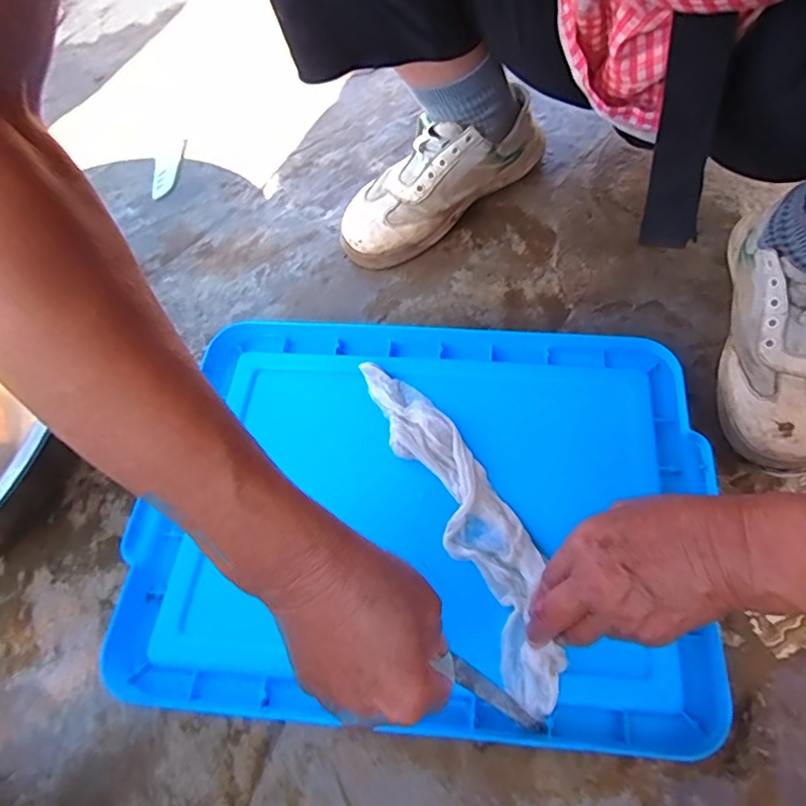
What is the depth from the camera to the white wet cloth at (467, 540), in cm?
40.0
